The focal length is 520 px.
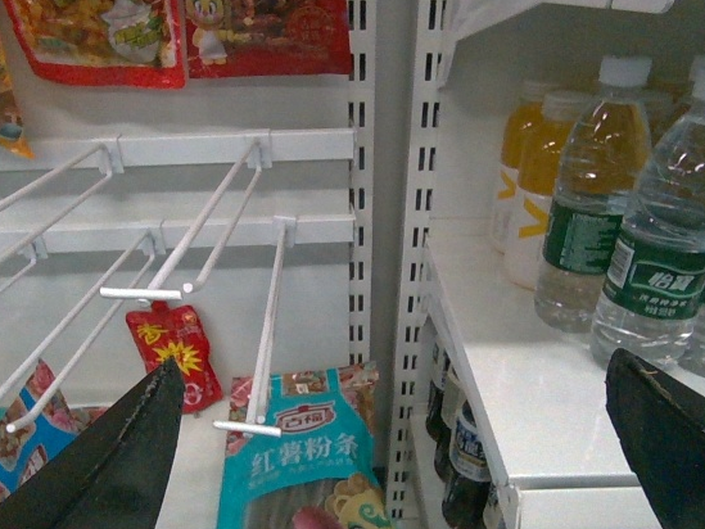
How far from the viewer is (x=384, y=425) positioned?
2.601 ft

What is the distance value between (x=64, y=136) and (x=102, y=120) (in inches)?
1.72

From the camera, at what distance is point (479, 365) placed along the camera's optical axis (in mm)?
411

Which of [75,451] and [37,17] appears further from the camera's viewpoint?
[37,17]

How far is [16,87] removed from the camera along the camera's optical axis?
49.1 cm

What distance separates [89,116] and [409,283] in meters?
0.396

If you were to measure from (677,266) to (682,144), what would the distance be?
0.078 metres

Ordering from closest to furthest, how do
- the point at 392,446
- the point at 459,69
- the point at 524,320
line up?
the point at 524,320, the point at 459,69, the point at 392,446

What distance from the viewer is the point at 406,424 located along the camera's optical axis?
76.7 cm

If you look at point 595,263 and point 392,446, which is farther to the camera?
point 392,446

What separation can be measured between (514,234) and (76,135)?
44.3 centimetres

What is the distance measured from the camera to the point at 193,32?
44.8cm

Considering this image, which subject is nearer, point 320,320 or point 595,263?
point 595,263

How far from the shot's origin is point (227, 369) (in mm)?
686

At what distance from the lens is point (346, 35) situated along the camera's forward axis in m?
0.439

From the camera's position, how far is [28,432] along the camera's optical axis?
41.2 centimetres

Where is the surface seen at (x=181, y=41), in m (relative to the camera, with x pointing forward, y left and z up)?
(0.446, 0.148, 0.193)

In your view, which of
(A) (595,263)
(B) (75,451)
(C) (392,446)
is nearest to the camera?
(B) (75,451)

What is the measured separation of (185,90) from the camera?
503 millimetres

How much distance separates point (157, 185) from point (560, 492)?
1.510 feet

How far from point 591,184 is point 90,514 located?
0.391 m

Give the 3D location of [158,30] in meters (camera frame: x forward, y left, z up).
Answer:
(0.442, 0.166, 0.202)

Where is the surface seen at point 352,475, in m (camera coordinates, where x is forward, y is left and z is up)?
(0.540, 0.000, -0.221)
